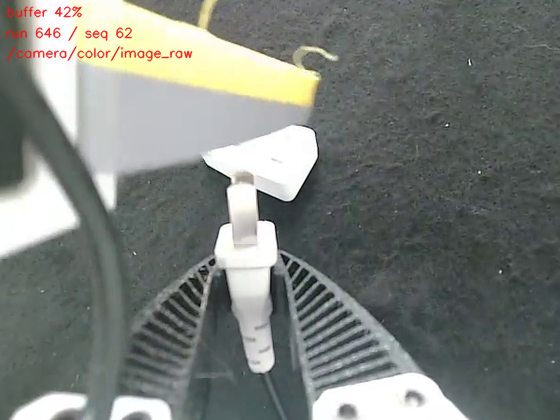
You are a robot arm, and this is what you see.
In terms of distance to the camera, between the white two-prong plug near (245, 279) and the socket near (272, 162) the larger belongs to the socket.
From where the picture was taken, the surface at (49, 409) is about 0.07 m away.
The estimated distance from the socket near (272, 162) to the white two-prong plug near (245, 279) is 0.08 m.
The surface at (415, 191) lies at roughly 0.19 m from the camera.
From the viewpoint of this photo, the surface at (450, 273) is 0.18 m away.
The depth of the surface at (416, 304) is 0.17 m.
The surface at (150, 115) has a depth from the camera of 0.07 m.
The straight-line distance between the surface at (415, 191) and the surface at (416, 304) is 0.05 m.
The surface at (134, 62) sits 0.06 m from the camera.
